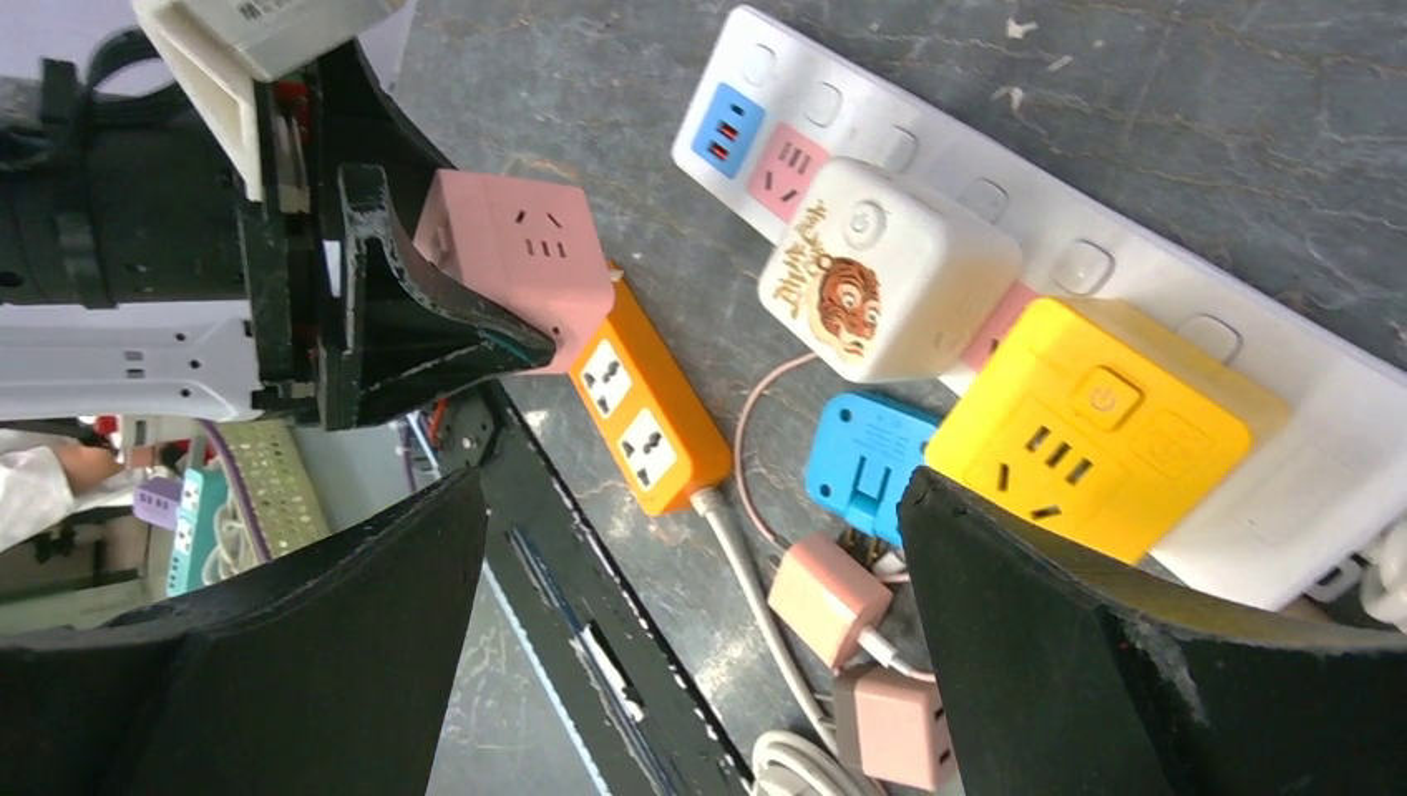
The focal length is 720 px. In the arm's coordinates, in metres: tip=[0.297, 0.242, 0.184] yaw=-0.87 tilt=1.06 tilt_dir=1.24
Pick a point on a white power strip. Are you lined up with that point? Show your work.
White power strip: at (1311, 496)
Spot straight below the gripper: (1003, 428)
Error right in the picture ≈ 0.093 m
Error up in the picture ≈ -0.012 m
Picture right, in the arm's axes = (cos(yaw), sin(yaw)) = (cos(-0.87), sin(-0.87)) = (0.645, -0.764)
Picture up, in the arm's axes = (-sin(yaw), cos(yaw)) = (0.764, 0.645)
Move = error right × picture right + error up × picture up = 0.093 × (0.645, -0.764) + (-0.012) × (0.764, 0.645) = (0.051, -0.079) m
Goal = tip + move = (0.297, 0.242) + (0.051, -0.079) = (0.348, 0.163) m
Length of the move = √(0.051² + (-0.079)²) = 0.094 m
Lined up (within 0.02 m)? 0.094 ≥ 0.02, so no
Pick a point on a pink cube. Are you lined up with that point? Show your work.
Pink cube: at (505, 232)
Spot straight below the gripper: (1003, 428)
Error right in the picture ≈ -0.130 m
Error up in the picture ≈ 0.073 m
Picture right, in the arm's axes = (cos(yaw), sin(yaw)) = (cos(-0.87), sin(-0.87)) = (0.645, -0.764)
Picture up, in the arm's axes = (-sin(yaw), cos(yaw)) = (0.764, 0.645)
Move = error right × picture right + error up × picture up = -0.130 × (0.645, -0.764) + 0.073 × (0.764, 0.645) = (-0.028, 0.146) m
Goal = tip + move = (0.297, 0.242) + (-0.028, 0.146) = (0.269, 0.388) m
Length of the move = √((-0.028)² + 0.146²) = 0.149 m
Lined up (within 0.02 m)? 0.149 ≥ 0.02, so no
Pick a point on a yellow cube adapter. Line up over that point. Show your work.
Yellow cube adapter: at (1100, 423)
Spot straight below the gripper: (1003, 428)
Error right in the picture ≈ 0.055 m
Error up in the picture ≈ 0.010 m
Picture right, in the arm's axes = (cos(yaw), sin(yaw)) = (cos(-0.87), sin(-0.87)) = (0.645, -0.764)
Picture up, in the arm's axes = (-sin(yaw), cos(yaw)) = (0.764, 0.645)
Move = error right × picture right + error up × picture up = 0.055 × (0.645, -0.764) + 0.010 × (0.764, 0.645) = (0.043, -0.036) m
Goal = tip + move = (0.297, 0.242) + (0.043, -0.036) = (0.340, 0.206) m
Length of the move = √(0.043² + (-0.036)²) = 0.056 m
Lined up to begin with (within 0.02 m)? 0.056 ≥ 0.02, so no
